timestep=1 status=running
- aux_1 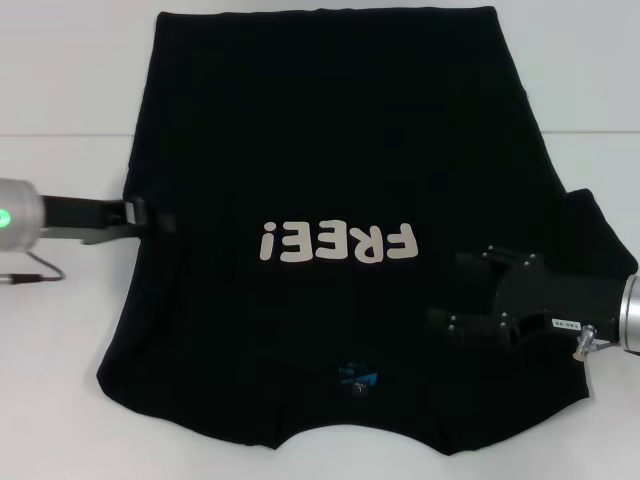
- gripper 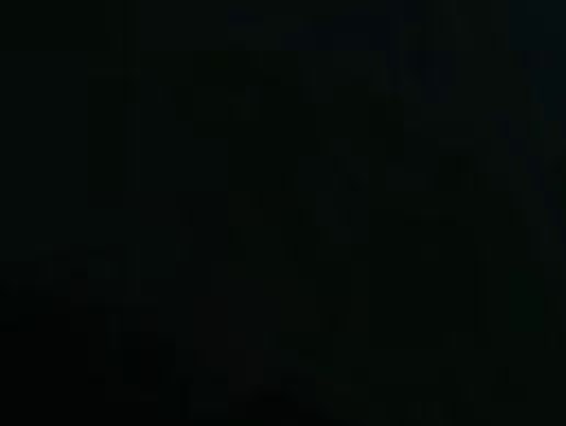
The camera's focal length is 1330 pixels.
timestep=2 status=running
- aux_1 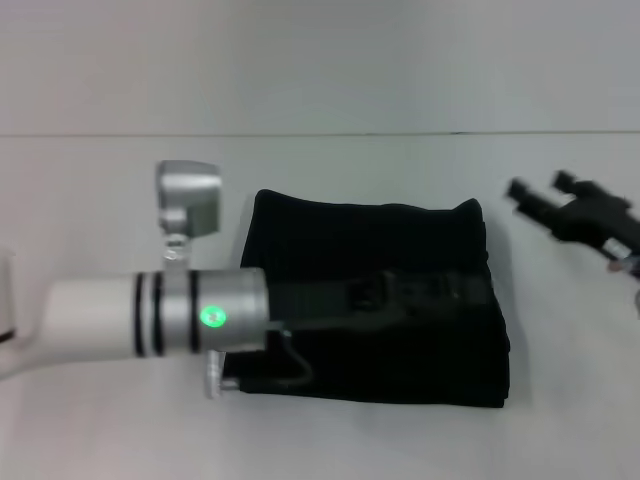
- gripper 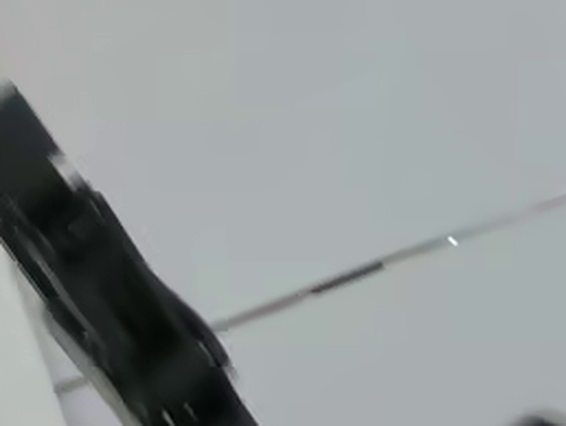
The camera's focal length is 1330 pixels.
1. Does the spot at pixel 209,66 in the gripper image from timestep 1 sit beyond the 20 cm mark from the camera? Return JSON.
{"estimate": true}
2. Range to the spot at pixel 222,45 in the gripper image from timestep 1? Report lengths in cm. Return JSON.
{"estimate_cm": 40.4}
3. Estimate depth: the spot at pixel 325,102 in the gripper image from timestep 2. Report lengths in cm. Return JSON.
{"estimate_cm": 69.2}
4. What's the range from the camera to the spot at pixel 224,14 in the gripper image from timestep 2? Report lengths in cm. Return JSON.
{"estimate_cm": 70.5}
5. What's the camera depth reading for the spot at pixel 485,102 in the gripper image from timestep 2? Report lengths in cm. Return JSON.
{"estimate_cm": 68.1}
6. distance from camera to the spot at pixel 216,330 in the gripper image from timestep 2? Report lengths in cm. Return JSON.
{"estimate_cm": 68.7}
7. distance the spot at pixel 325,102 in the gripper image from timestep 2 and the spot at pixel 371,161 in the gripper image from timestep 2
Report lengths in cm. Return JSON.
{"estimate_cm": 3.9}
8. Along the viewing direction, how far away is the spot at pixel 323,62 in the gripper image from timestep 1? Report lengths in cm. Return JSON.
{"estimate_cm": 43.6}
